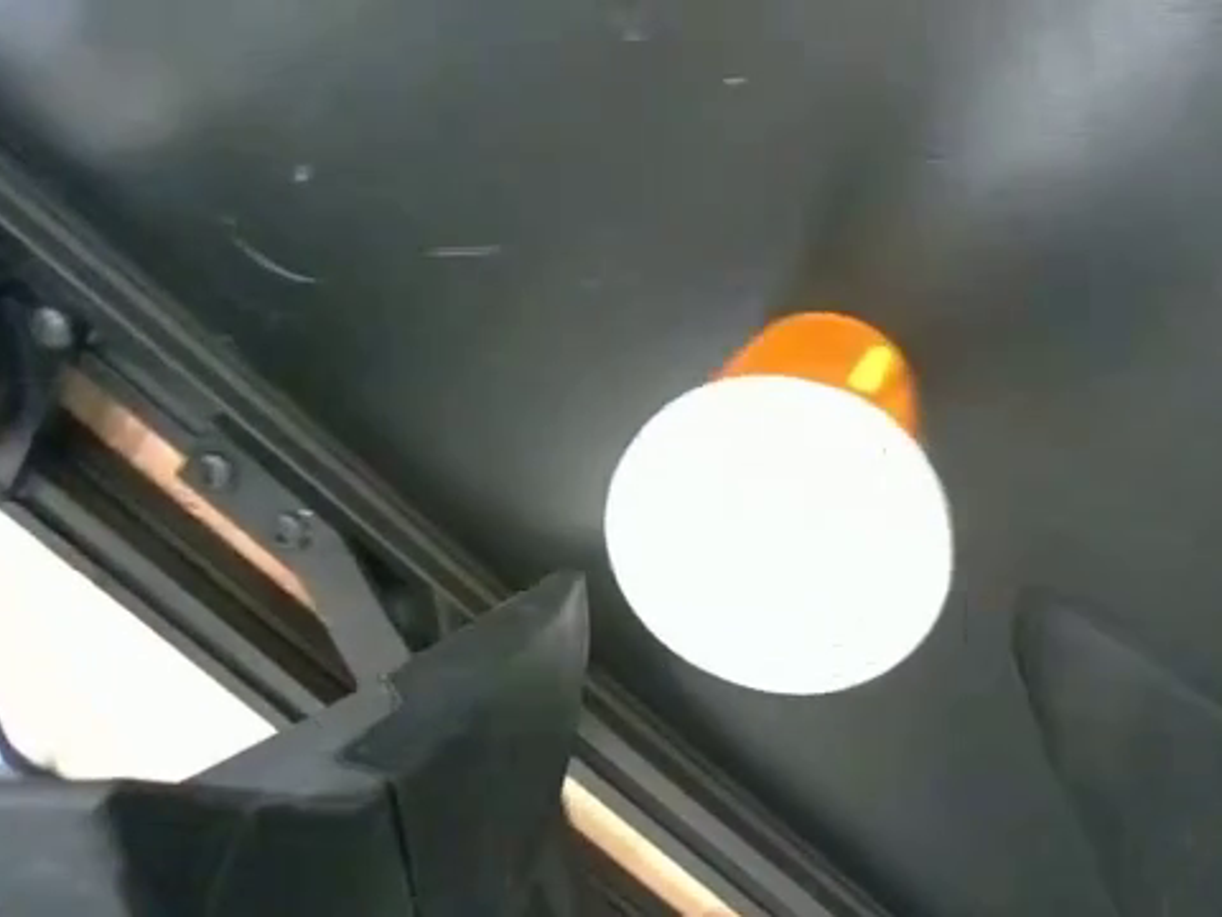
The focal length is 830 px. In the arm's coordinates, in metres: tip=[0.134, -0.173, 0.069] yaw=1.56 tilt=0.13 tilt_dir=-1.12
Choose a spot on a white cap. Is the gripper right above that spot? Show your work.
White cap: at (782, 531)
Where the gripper would land: (808, 573)
Offset right in the image ≈ -0.004 m
Offset up in the image ≈ 0.006 m
Image right, in the arm's axes = (cos(yaw), sin(yaw)) = (cos(1.56), sin(1.56)) = (0.011, 1.000)
Image up, in the arm's axes = (-sin(yaw), cos(yaw)) = (-1.000, 0.011)
Move = offset right · image right + offset up · image up = -0.004 · (0.011, 1.000) + 0.006 · (-1.000, 0.011) = (-0.006, -0.004) m
Target = tip + move = (0.134, -0.173) + (-0.006, -0.004) = (0.128, -0.177) m
Distance to move = √((-0.006)² + (-0.004)²) = 0.007 m
Lined up (within 0.02 m)? 0.007 < 0.02, so yes
